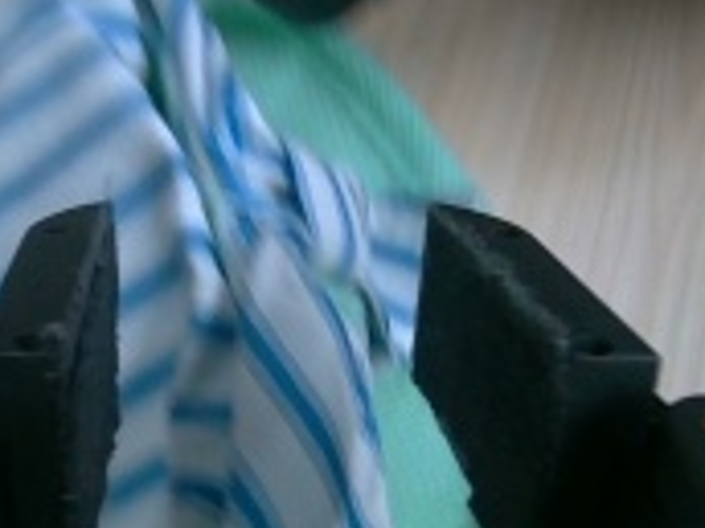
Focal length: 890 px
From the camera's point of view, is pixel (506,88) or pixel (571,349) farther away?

pixel (506,88)

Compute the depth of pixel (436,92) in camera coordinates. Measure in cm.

23.7

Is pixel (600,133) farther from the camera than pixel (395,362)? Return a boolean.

True

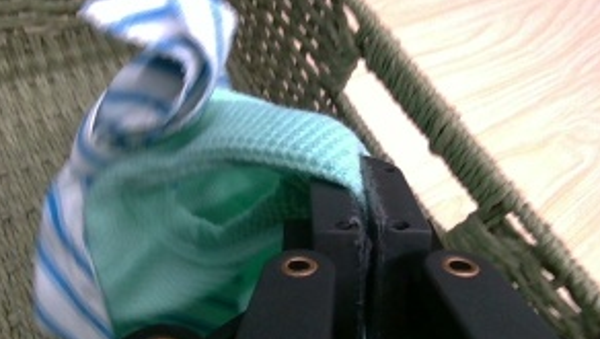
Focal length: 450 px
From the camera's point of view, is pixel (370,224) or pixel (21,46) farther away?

pixel (21,46)

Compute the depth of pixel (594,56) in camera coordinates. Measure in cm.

42.0

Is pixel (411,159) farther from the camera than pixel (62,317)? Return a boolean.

True

